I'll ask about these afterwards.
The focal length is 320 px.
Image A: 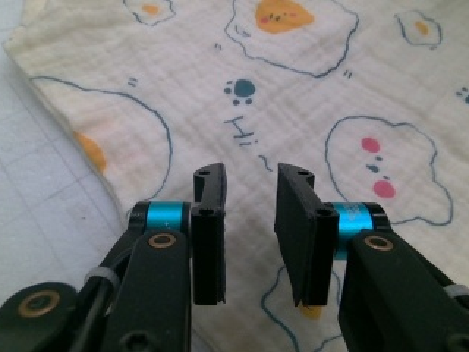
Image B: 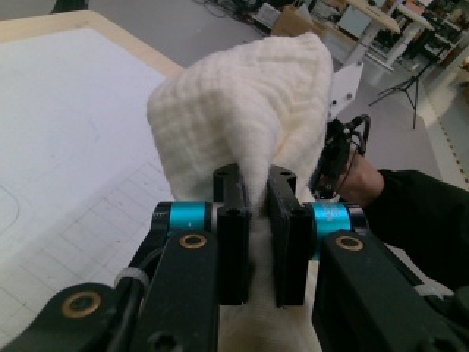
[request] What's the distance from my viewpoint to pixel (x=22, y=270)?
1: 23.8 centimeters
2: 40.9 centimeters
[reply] 1
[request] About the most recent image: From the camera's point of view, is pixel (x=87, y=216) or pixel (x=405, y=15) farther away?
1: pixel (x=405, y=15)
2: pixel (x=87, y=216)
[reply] 1
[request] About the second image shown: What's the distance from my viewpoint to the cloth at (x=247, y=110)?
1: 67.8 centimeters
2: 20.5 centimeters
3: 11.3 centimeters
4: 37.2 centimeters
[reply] 3
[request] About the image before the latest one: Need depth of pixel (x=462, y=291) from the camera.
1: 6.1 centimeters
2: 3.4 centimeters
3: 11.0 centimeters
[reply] 1
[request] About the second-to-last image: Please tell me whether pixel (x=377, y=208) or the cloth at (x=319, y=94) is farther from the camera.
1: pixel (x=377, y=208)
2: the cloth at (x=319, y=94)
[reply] 2
